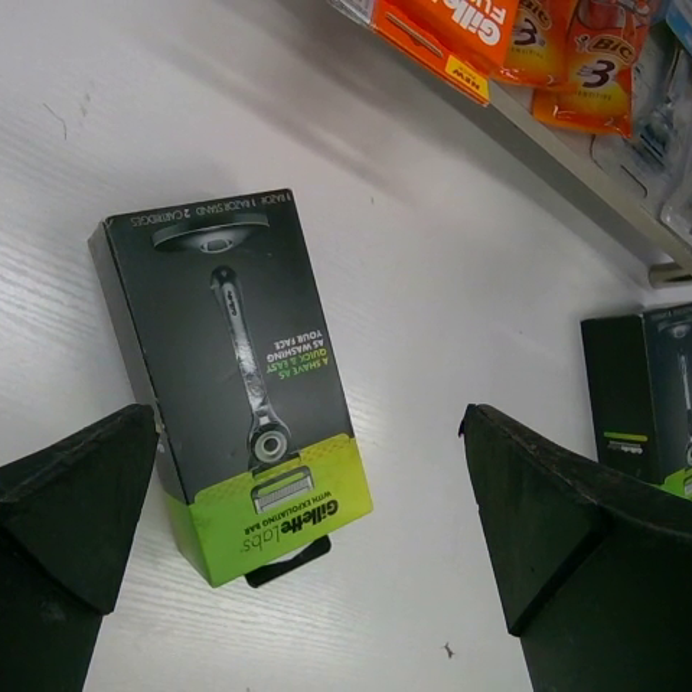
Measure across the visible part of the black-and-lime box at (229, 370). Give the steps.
Real span ≈ 17.7 cm
Edges: (187, 205), (278, 556)
Span in pixels = sqrt((278 - 187)^2 + (556 - 205)^2) = 363 px
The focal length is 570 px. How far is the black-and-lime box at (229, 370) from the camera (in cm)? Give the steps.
Depth = focal length * real span / span in pixels = 570 * 17.7 / 363 = 27.8 cm
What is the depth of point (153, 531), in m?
0.304
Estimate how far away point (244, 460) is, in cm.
27.4
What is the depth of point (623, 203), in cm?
41.5
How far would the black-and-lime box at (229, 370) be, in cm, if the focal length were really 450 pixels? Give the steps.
Depth = focal length * real span / span in pixels = 450 * 17.7 / 363 = 21.9 cm
